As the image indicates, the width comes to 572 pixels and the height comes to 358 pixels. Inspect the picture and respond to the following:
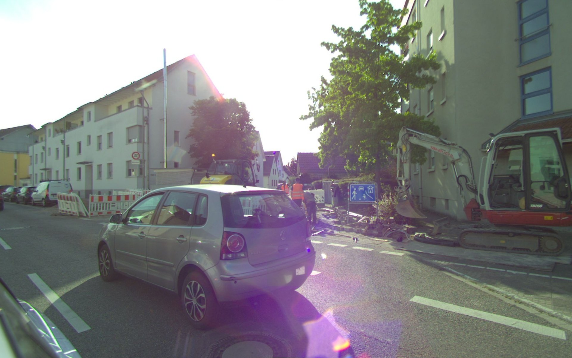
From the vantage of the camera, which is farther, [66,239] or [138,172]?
[138,172]

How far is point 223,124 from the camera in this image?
2572 centimetres

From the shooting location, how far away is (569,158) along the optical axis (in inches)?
224

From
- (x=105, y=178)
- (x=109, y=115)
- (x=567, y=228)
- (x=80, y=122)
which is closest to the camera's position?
(x=567, y=228)

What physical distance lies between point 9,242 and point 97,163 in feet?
76.9

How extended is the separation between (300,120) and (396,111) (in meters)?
5.93

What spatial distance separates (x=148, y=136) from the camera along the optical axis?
24.7m

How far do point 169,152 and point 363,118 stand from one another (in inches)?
746

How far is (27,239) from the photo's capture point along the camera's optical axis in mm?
8929

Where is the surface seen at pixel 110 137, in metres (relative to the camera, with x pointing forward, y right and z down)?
(27.68, -15.93, -3.66)

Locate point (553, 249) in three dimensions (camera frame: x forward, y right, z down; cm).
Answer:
(591, 540, 138)

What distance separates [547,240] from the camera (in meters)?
6.69

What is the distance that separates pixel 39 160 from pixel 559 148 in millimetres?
53789

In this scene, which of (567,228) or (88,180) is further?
(88,180)

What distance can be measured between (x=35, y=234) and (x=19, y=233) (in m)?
0.88

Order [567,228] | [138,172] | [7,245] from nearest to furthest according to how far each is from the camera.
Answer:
[567,228] < [7,245] < [138,172]

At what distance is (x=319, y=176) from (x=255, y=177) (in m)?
15.2

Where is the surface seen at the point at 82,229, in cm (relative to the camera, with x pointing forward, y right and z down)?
(1096, -734, 183)

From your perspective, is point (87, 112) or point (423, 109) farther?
point (87, 112)

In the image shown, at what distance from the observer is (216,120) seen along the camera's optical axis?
995 inches

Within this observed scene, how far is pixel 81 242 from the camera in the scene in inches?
328

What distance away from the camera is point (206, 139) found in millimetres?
24148

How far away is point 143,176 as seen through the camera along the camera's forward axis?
22.5 meters
